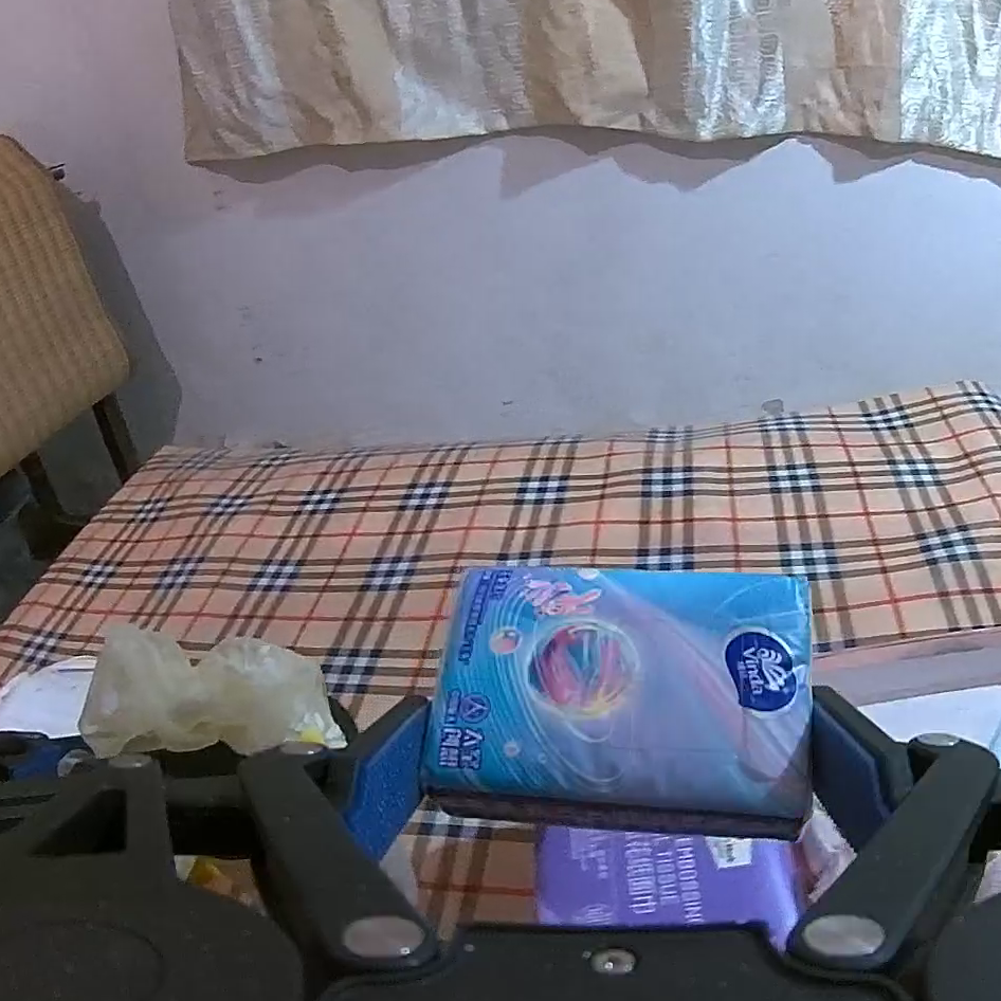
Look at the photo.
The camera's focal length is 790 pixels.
Suppose a haze effect is added that grows stronger toward the bottom of the picture; which of the blue tissue pack near (625, 683) or the purple pack near (662, 873) looks hazier?
Answer:
the purple pack
If a scanner read this picture from top to bottom, which of the purple pack near (662, 873) or the blue tissue pack near (625, 683) would get scanned last?
Answer:
the purple pack
If a hook dragged the purple pack near (662, 873) horizontally until it reached the nearer side edge of the picture, would it move right or left?
Answer:
right
Would the blue tissue pack near (625, 683) need a longer hook than the purple pack near (662, 873) to pull it in to the camera?
Answer:
no
In a re-render with exponential distance fog, which would show stronger contrast, the blue tissue pack near (625, 683) or the purple pack near (662, 873)?
Answer:
the blue tissue pack
Is the purple pack near (662, 873) closer to the image's left edge than to its right edge?
Answer:
no
